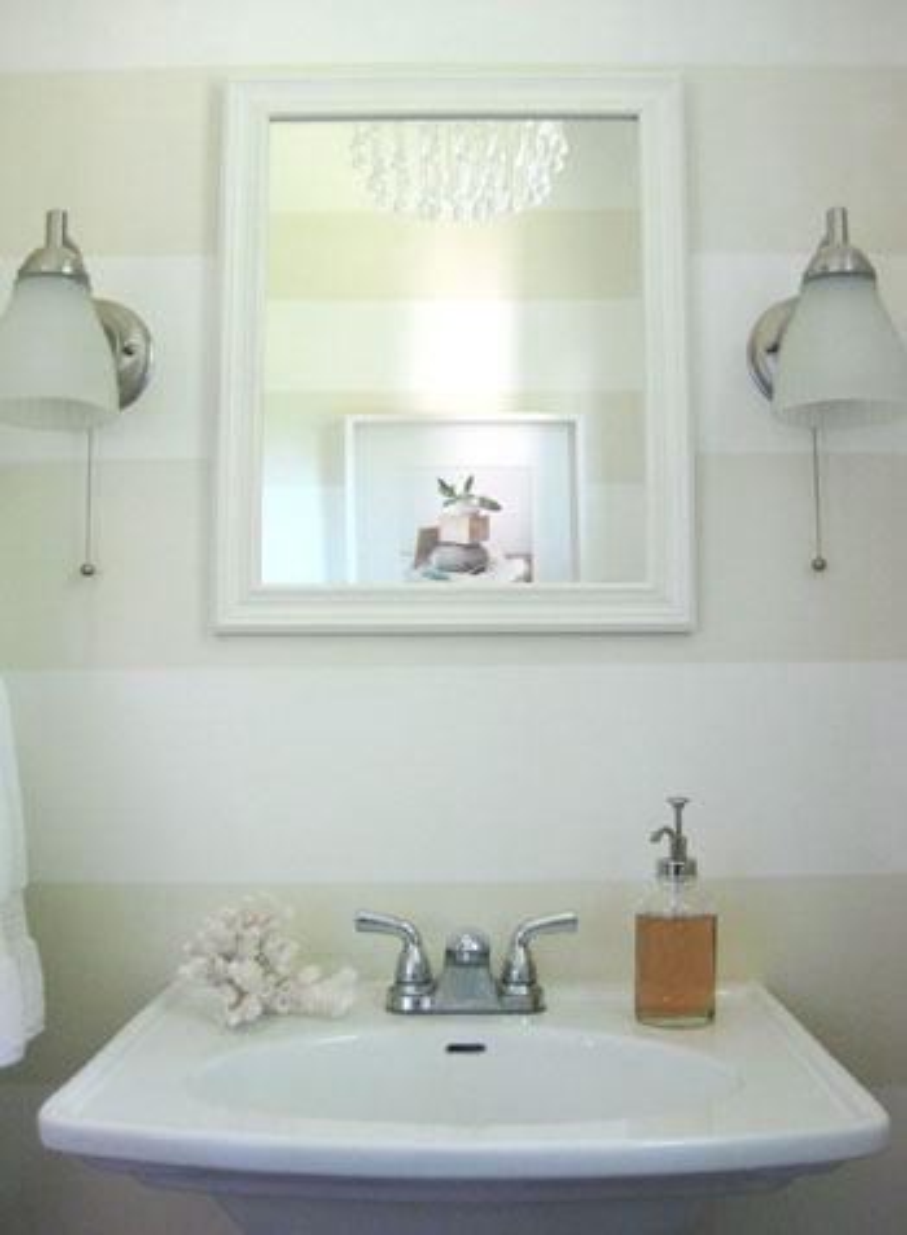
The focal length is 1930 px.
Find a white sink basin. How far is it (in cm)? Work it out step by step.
Pixel: (465, 1075)
Edge pixels: (195, 1075), (734, 1075)
Size in the image = 734 - 195 = 539 px
Physical size ~ 51.1 cm
Depth = focal length * physical size / size in the image = 1930 * 51.1 / 539 = 183.0 cm
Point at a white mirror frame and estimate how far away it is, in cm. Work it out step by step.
Pixel: (662, 366)
Edge pixels: (444, 81), (465, 630)
Size in the image = sqrt((465 - 444)**2 + (630 - 81)**2) = 549 px
Physical size ~ 57.6 cm
Depth = focal length * physical size / size in the image = 1930 * 57.6 / 549 = 202.5 cm
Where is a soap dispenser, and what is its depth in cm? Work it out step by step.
Pixel: (675, 938)
Edge pixels: (675, 1026), (677, 798)
Size in the image = sqrt((677 - 675)**2 + (1026 - 798)**2) = 228 px
Physical size ~ 22.1 cm
Depth = focal length * physical size / size in the image = 1930 * 22.1 / 228 = 187.1 cm
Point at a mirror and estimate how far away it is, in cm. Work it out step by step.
Pixel: (452, 358)
Edge pixels: (452, 84), (452, 627)
Size in the image = 627 - 84 = 543 px
Physical size ~ 57.2 cm
Depth = focal length * physical size / size in the image = 1930 * 57.2 / 543 = 203.3 cm
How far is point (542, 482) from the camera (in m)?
2.012
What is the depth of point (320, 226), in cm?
204.4
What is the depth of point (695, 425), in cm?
203.3
